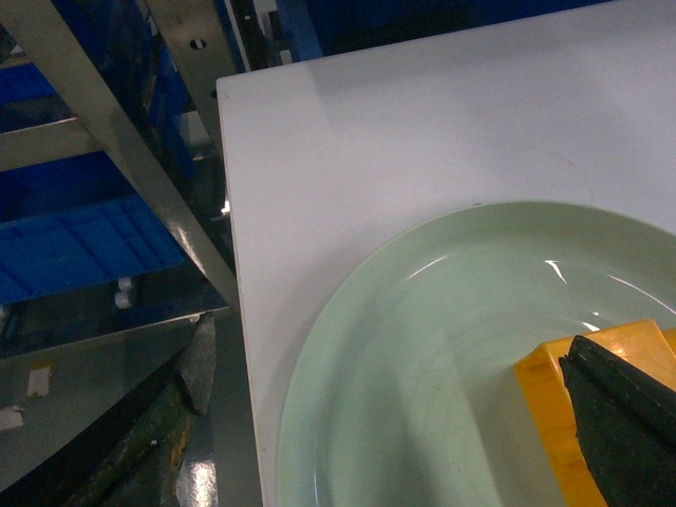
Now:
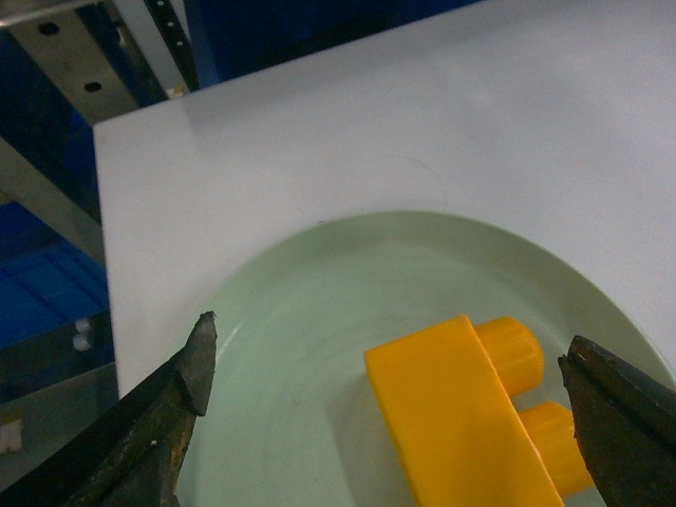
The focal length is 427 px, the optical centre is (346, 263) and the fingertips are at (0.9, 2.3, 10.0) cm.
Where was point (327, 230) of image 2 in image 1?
[473, 215]
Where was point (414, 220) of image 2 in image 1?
[572, 214]
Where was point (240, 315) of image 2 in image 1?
[377, 292]
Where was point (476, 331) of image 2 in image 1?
[665, 338]
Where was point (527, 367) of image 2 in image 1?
out of view
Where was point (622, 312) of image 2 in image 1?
out of view
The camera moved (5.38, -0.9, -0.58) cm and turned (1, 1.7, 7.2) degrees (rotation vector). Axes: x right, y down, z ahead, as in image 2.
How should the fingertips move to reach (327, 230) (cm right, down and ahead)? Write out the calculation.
Match in image 1: (473, 215)
Lens distortion: small
Without the rotation = (473, 215) rotated by (-1, -1.7, -7.2) degrees = (453, 208)
Disparity in x = 453 − 327 = 126 px
Pixels from centre = 453 − 346 = 107 px
Depth = (focal length × move right − pixels from centre × move ahead) / disparity = (427 × 5.38 − 107 × (-0.58)) / 126 = (2297.26 − (-62.06)) / 126 = 2359.32 / 126 = 18.7 cm
Right of the camera = (x − centre x) × depth / focal length = (327 − 346) × 18.7 / 427 = -0.8 cm
Down from the camera = (y − centre y) × depth / focal length = (230 − 263) × 18.7 / 427 = -1.4 cm
From the fingertips = (right, down, depth) − fingertips = (-0.8, -1.4, 18.7) − (0.9, 2.3, 10.0) = (-1.7, -3.7, 8.7) cm
Between the fingers? no
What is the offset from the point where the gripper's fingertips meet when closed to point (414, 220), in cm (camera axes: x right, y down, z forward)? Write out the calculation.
Match in image 1: (572, 214)
Lens distortion: small
Without the rotation = (572, 214) rotated by (-1, -1.7, -7.2) degrees = (548, 196)
Disparity in x = 548 − 414 = 134 px
Pixels from centre = 548 − 346 = 202 px
Depth = (focal length × move right − pixels from centre × move ahead) / disparity = (427 × 5.38 − 202 × (-0.58)) / 134 = (2297.26 − (-117.16)) / 134 = 2414.42 / 134 = 18.0 cm
Right of the camera = (x − centre x) × depth / focal length = (414 − 346) × 18.0 / 427 = 2.9 cm
Down from the camera = (y − centre y) × depth / focal length = (220 − 263) × 18.0 / 427 = -1.8 cm
From the fingertips = (right, down, depth) − fingertips = (2.9, -1.8, 18.0) − (0.9, 2.3, 10.0) = (2.0, -4.1, 8.0) cm
Between the fingers? no
